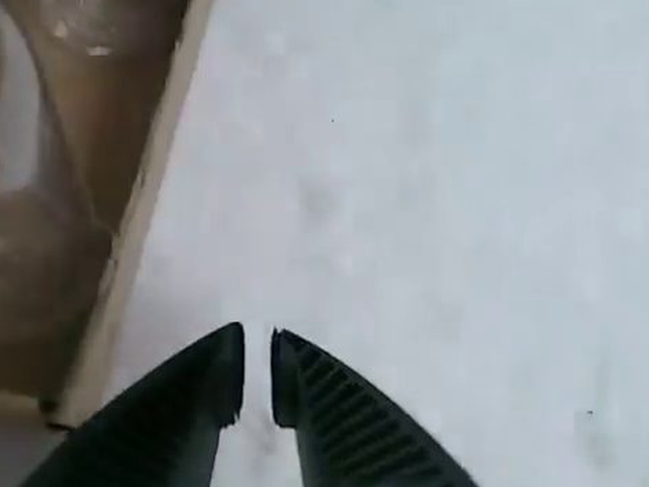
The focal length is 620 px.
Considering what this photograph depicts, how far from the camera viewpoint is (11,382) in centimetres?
15.3

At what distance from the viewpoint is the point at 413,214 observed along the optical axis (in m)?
0.183

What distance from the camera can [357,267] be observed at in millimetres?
175

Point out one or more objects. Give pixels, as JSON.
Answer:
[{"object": "box", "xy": [81, 389]}]

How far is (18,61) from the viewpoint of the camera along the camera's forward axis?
0.577 ft

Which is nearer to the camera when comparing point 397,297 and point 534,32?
point 397,297

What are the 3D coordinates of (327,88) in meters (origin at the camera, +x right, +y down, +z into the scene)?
(0.001, -0.047, 0.194)

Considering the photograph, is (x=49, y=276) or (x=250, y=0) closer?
(x=49, y=276)

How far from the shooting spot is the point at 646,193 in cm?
19.9

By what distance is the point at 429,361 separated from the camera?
0.553 ft

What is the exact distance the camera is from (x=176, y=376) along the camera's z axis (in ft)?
0.381

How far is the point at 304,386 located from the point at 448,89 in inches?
4.73

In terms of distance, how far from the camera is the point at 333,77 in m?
0.196

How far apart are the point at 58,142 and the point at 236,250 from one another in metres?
0.057

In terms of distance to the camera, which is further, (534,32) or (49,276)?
(534,32)

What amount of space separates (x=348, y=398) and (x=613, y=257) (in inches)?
4.46

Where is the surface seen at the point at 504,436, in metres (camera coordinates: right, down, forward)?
(0.048, 0.051, 0.166)

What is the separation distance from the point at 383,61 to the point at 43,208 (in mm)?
111
